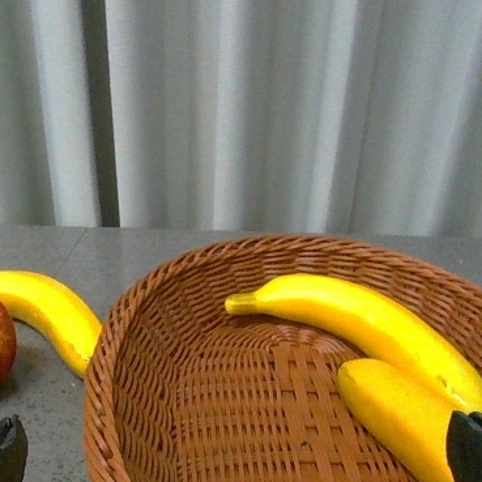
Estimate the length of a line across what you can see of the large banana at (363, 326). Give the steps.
Real size ≈ 15.7 cm
Opposite edges: (264, 286), (479, 374)
Size in pixels = √((479 - 264)² + (374 - 286)²) = 232 px
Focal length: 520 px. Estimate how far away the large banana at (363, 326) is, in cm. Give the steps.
Distance from the camera = focal length × real size / size in pixels = 520 × 15.7 / 232 = 35.2 cm
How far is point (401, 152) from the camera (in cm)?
60.5
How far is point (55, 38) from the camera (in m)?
0.541
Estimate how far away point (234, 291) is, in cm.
41.4
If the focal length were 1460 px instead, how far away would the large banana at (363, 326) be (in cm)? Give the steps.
Distance from the camera = focal length × real size / size in pixels = 1460 × 15.7 / 232 = 98.8 cm
